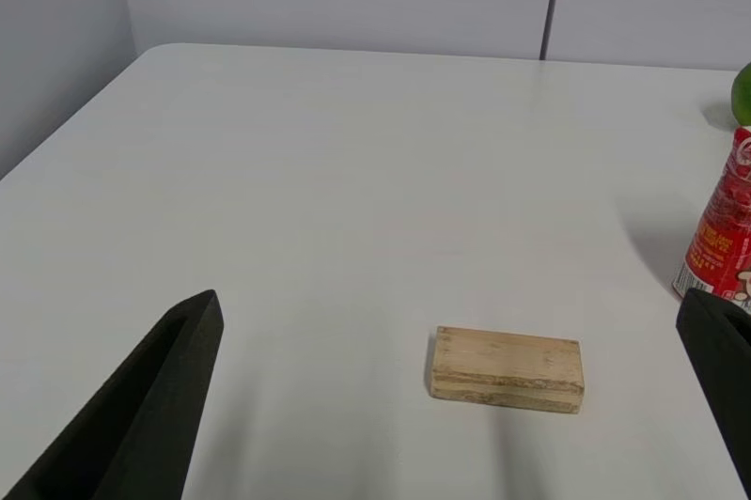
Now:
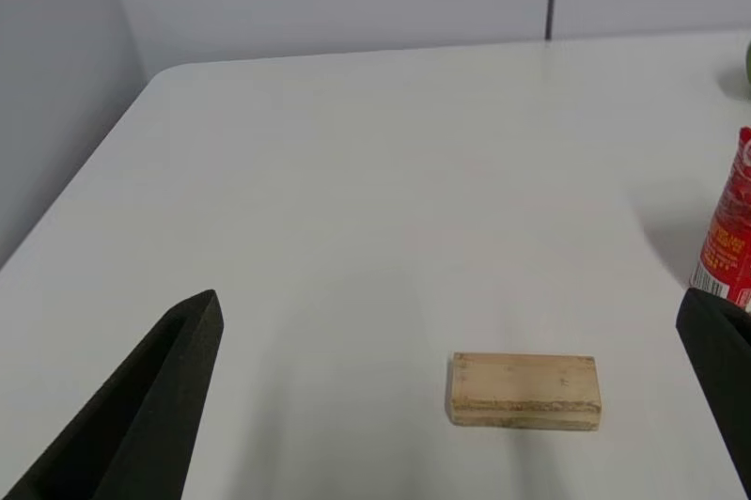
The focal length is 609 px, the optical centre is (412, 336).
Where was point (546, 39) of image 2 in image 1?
[541, 59]
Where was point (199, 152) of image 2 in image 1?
[186, 125]
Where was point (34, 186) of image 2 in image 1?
[9, 138]
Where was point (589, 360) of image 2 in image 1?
[574, 344]
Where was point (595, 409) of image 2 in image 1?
[578, 389]
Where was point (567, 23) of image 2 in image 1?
[561, 48]
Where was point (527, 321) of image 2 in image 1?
[512, 308]
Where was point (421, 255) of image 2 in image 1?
[407, 238]
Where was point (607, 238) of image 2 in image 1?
[593, 239]
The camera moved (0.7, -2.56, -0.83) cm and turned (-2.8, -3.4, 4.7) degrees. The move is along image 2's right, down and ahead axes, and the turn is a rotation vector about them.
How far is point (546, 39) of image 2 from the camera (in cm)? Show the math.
Same point in image 1: (541, 59)
Lens distortion: small
Corrected for the turn = (541, 59) rotated by (2.8, 3.4, -4.7) degrees = (557, 7)
Parallax in y = 7 - 39 = -32 px
Pixels from centre = 7 - 336 = -329 px
Depth = (focal length · move down - pixels from centre · move ahead) / parallax = (609 · (-2.56) - (-329) · (-0.83)) / (-32) = (-1559.04 - 273.07) / (-32) = -1832.11 / (-32) = 57.3 cm
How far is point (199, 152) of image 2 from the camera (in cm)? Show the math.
Same point in image 1: (186, 125)
Lens distortion: small
Corrected for the turn = (186, 125) rotated by (2.8, 3.4, -4.7) degrees = (205, 114)
Parallax in y = 114 - 152 = -38 px
Pixels from centre = 114 - 336 = -222 px
Depth = (focal length · move down - pixels from centre · move ahead) / parallax = (609 · (-2.56) - (-222) · (-0.83)) / (-38) = (-1559.04 - 184.26) / (-38) = -1743.3 / (-38) = 45.9 cm
